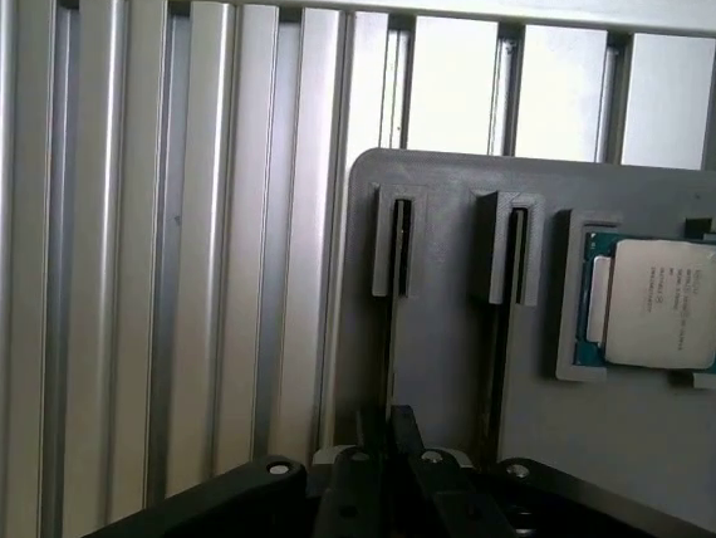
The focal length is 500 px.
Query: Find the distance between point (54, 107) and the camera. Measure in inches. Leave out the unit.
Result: 7.0
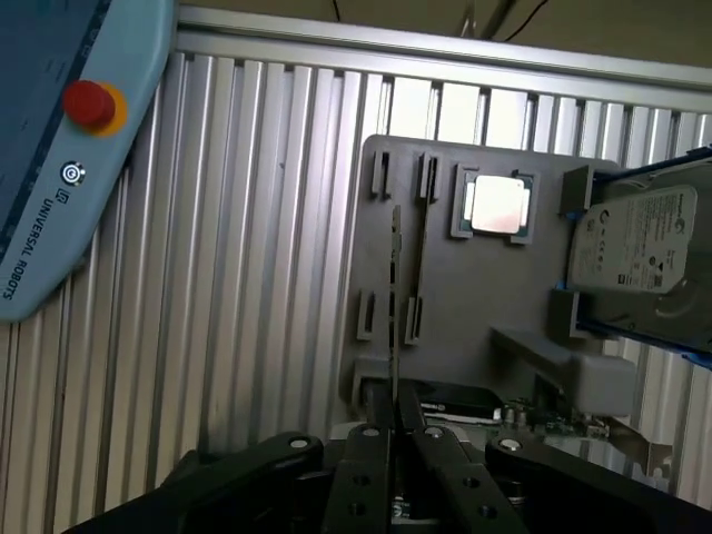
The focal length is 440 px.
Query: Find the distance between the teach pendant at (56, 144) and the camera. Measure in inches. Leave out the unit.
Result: 12.0
